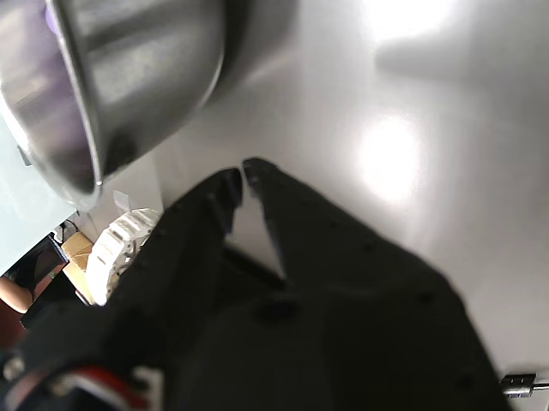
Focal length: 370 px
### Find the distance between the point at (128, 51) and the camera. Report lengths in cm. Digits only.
12.5

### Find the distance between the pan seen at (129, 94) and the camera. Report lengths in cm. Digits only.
13.7

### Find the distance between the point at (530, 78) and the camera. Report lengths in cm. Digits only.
10.6

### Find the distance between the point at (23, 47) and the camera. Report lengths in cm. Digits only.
22.6

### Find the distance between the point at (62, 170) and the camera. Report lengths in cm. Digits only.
23.4

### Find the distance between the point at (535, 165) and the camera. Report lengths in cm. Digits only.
12.5

